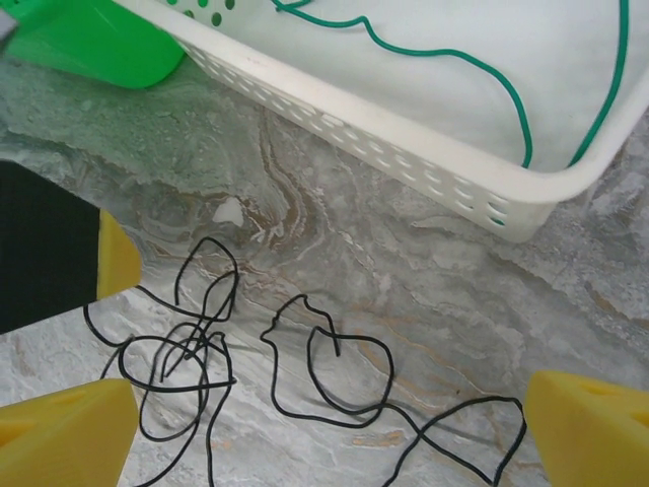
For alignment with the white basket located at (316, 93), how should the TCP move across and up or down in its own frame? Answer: The gripper should go 0.4 centimetres left and 6.0 centimetres up.
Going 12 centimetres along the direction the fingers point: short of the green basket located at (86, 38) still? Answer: yes
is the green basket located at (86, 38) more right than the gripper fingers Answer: no
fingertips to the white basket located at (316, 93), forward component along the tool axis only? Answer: Estimated 8.1 centimetres.
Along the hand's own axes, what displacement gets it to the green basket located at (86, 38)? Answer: Measured from the fingertips in the gripper's frame, the green basket located at (86, 38) lies 13.5 centimetres left, 8.3 centimetres up and 17.9 centimetres forward.
